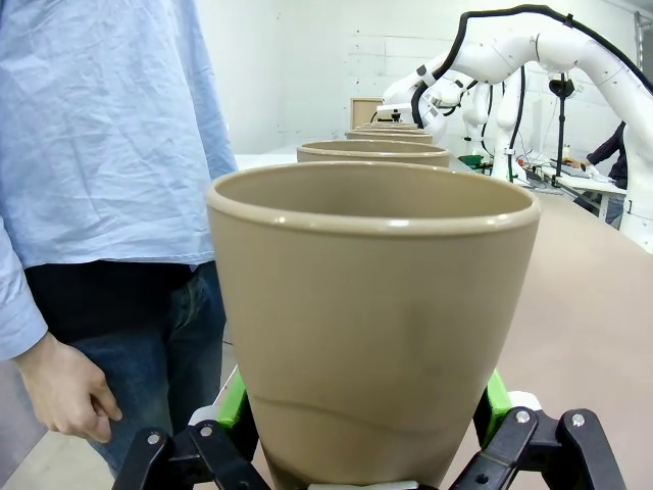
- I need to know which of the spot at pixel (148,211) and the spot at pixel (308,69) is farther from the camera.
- My answer is the spot at pixel (308,69).
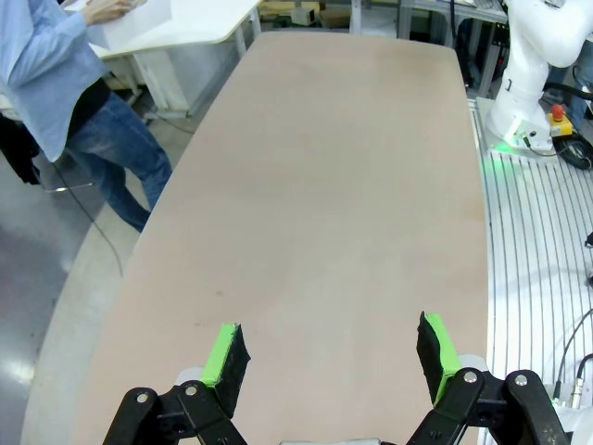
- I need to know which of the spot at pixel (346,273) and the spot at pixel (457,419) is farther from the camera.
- My answer is the spot at pixel (346,273).
